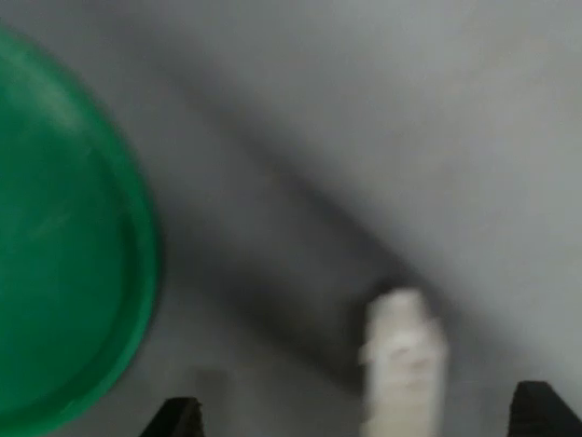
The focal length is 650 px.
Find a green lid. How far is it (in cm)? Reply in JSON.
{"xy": [45, 250], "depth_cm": 13.0}
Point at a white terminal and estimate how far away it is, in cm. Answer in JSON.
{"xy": [402, 380], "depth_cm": 11.7}
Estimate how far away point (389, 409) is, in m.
0.119
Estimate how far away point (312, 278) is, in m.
0.135
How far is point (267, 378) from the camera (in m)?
0.143
